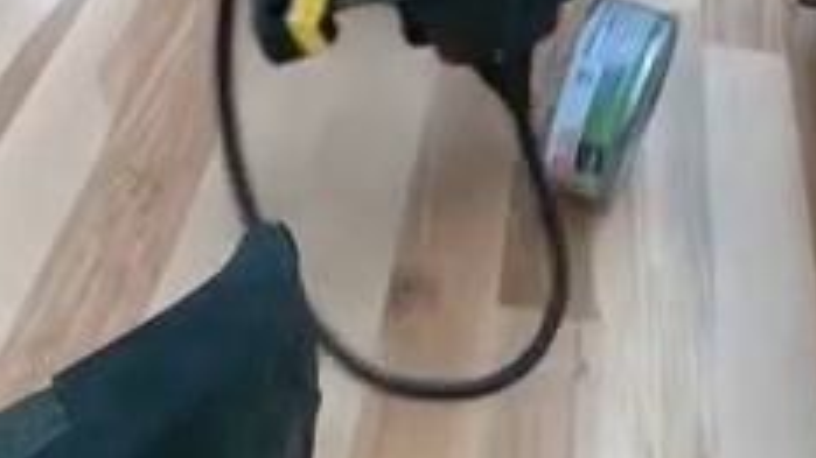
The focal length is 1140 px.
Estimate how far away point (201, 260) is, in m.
0.452
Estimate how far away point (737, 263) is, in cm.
47.8
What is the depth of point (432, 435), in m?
0.405
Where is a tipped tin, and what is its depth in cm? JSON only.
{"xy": [611, 92], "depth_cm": 45.5}
